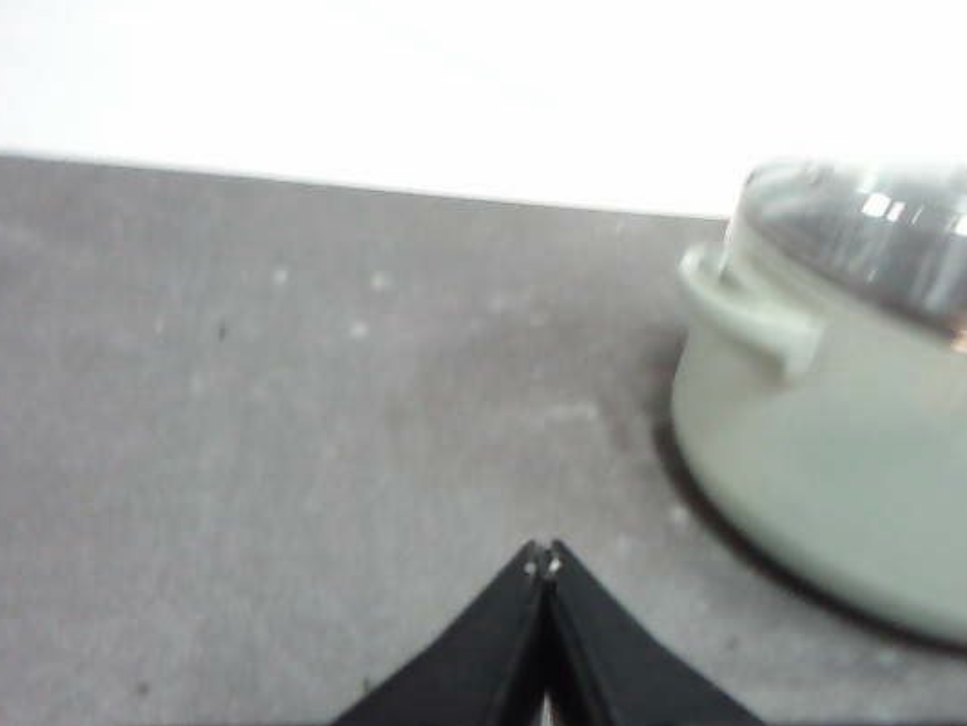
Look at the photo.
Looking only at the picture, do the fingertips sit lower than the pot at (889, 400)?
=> yes
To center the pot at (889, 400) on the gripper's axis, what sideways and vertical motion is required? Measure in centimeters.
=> right: 12.6, down: 3.3
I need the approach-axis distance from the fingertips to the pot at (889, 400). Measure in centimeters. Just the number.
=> 16.6
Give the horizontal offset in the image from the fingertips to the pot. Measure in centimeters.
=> right: 12.6
